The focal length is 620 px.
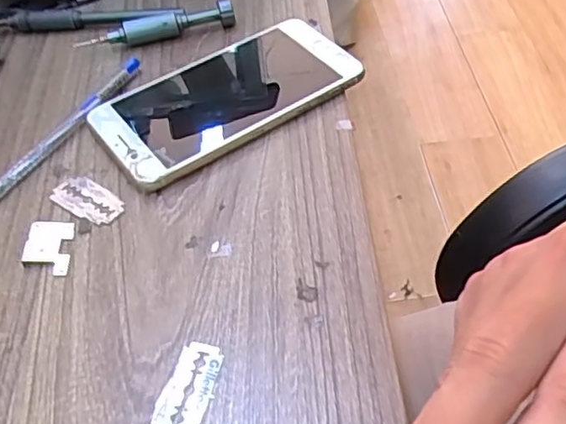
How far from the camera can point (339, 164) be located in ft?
1.120

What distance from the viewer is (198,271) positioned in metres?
0.302

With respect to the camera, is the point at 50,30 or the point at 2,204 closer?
the point at 2,204

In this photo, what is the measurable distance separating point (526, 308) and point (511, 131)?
4.283ft

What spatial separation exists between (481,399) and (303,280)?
0.434 ft

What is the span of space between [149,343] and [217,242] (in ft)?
0.199

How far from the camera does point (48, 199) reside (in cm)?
34.0

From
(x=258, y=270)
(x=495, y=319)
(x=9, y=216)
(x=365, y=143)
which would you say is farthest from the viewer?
(x=365, y=143)

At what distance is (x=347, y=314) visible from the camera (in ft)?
0.912

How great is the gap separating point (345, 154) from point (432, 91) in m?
1.227

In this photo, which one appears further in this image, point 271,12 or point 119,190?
point 271,12

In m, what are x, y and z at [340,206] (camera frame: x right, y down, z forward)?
(0.030, -0.003, 0.321)

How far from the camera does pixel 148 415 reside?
0.255 meters

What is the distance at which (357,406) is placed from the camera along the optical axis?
250 mm

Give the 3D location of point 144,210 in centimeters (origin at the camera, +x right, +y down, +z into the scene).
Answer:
(-7.2, -0.1, 33.0)

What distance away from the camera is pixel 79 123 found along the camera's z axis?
374mm

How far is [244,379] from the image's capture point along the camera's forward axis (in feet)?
0.863

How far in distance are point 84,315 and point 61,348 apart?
0.018m

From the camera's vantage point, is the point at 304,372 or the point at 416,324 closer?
the point at 304,372

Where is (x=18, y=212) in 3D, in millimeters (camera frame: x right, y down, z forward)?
(-140, 1, 337)

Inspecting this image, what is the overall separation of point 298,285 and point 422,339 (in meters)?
0.169

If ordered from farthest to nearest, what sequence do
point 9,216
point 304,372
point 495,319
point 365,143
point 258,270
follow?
point 365,143
point 9,216
point 258,270
point 304,372
point 495,319

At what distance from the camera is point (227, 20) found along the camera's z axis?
0.427 metres
